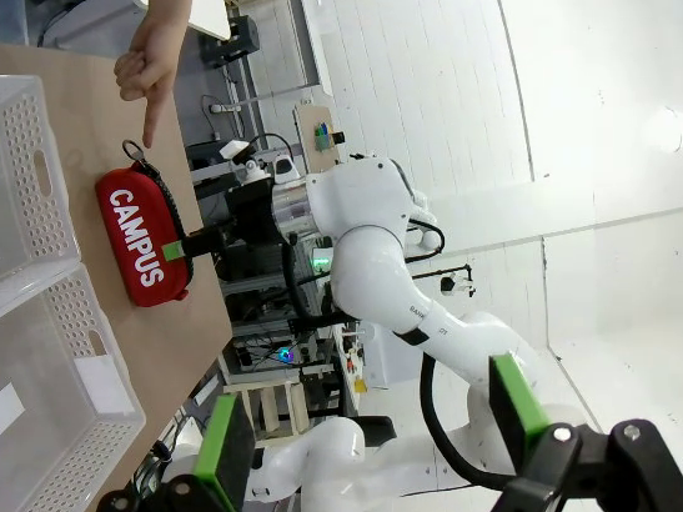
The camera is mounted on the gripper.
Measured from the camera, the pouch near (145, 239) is 24.7 in away.
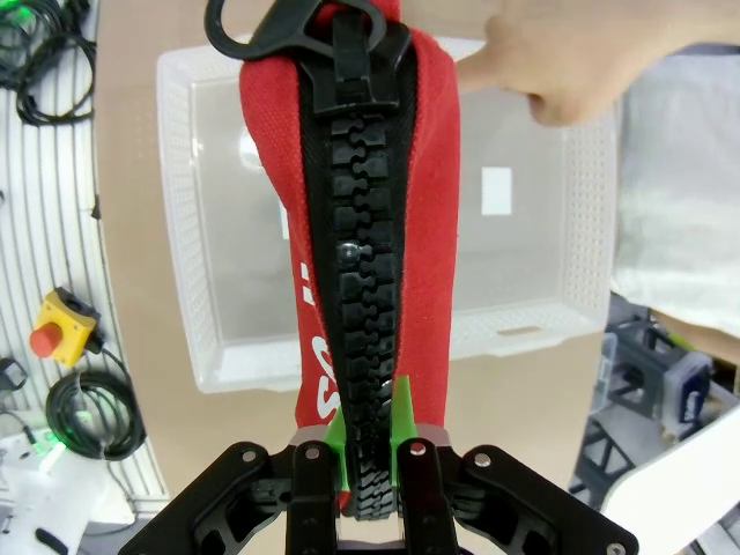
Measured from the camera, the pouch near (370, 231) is 3.6 in away.
